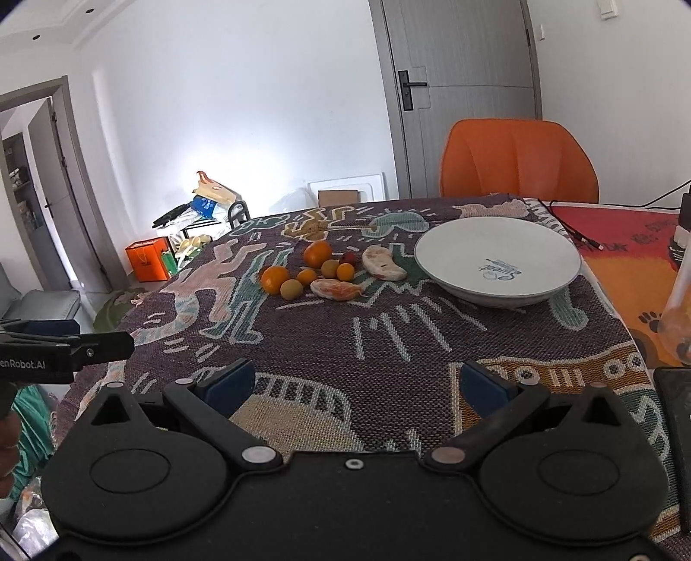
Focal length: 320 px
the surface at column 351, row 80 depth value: 1.52m.
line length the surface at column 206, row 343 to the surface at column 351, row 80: 1.70m.
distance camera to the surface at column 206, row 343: 0.35m.
